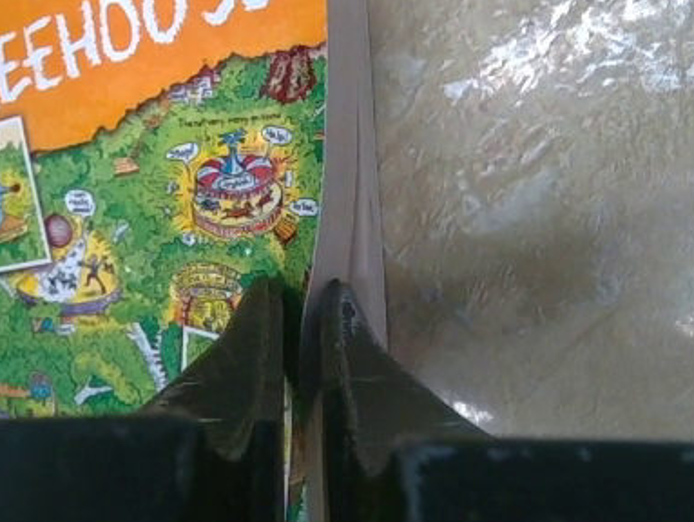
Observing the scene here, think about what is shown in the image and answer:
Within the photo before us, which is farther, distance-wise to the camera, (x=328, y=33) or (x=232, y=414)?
(x=328, y=33)

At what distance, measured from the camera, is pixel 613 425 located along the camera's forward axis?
6.14 inches

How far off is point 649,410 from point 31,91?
156mm

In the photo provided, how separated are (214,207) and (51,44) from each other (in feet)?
0.185

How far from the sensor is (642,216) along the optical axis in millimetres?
146

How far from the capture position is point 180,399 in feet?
0.279

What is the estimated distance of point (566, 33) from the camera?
0.144 metres

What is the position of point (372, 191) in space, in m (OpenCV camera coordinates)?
(0.005, -0.016, 0.159)

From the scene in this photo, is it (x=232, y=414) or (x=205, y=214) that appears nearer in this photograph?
(x=232, y=414)

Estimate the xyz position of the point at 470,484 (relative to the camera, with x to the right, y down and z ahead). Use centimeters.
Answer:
(0.6, 1.0, 3.3)

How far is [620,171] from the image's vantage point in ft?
0.478

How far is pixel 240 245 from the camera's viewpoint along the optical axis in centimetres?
15.1

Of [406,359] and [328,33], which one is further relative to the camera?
[406,359]

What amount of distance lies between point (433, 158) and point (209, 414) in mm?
95

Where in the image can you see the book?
(136, 75)

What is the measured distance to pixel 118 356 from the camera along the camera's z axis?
169 mm

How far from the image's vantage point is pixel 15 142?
16.9 centimetres

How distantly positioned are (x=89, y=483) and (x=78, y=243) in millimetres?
146
